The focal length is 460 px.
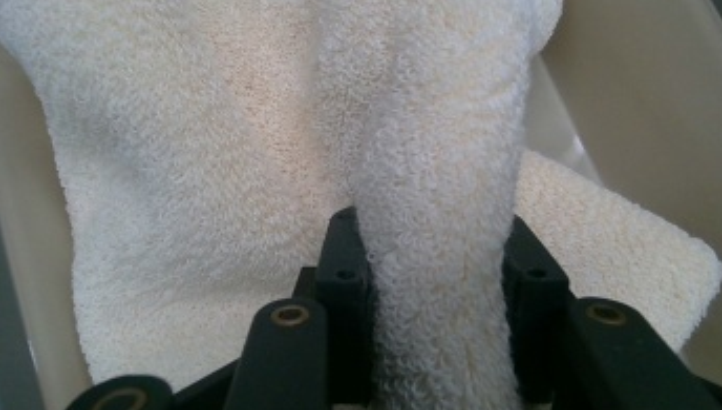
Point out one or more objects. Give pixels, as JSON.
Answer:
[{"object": "cream terry-cloth towel", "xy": [248, 135]}]

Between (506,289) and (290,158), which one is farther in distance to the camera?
(290,158)

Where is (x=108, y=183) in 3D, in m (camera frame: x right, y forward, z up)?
(-0.064, 0.117, 0.005)

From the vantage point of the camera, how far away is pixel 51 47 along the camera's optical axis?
0.339 ft

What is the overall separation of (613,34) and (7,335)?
18.9 cm

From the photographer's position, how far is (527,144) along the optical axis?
0.191m

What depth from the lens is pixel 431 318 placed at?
80mm

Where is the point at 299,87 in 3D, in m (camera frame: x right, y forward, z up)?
(-0.017, 0.130, 0.033)

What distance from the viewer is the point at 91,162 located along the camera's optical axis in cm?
11.8

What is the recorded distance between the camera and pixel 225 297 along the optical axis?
11.8cm

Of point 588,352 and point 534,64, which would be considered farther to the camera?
point 534,64

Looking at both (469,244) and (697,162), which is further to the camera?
(697,162)

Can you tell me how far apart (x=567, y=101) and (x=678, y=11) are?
0.207 ft

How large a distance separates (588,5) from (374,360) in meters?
0.146

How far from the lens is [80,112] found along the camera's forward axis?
11.0cm

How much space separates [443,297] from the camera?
0.081m

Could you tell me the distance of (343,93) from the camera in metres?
0.117

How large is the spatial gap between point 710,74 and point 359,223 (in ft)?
0.355
